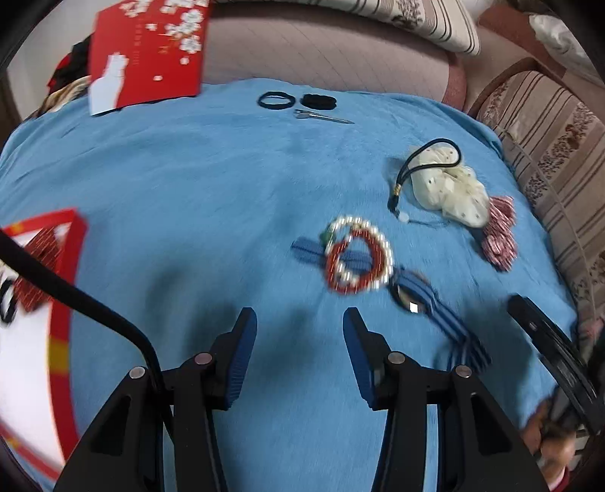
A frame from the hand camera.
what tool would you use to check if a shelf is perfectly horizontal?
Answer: a spirit level
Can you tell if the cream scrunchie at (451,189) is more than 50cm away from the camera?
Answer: No.
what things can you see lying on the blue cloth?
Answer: there are beaded bracelets, a blue striped strap, a cream fabric bunch, a red and white fabric piece, black hair ties, a silver clip, a red card or bag and a red-edged tray.
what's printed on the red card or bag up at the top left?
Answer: pale blossom-like flowers
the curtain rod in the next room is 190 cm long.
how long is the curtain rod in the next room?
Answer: 190 cm
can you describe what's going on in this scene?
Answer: two black gripper jaws reach over a surface covered in blue cloth, with small accessories scattered on it. there are patterned cushions behind it, and part of someone's hand shows at the lower right.
